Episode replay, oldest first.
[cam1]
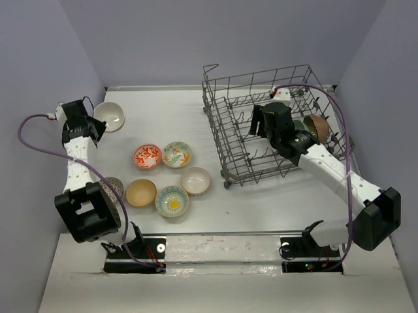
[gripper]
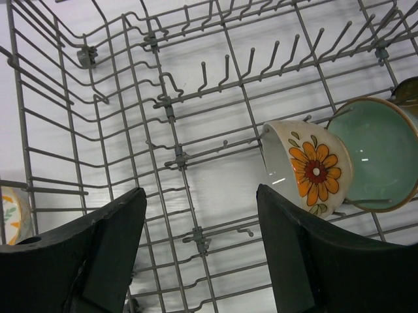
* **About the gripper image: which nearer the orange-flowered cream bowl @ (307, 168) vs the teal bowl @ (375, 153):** the orange-flowered cream bowl
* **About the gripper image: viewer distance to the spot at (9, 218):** 14.9 inches
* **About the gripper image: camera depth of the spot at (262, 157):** 14.1 inches
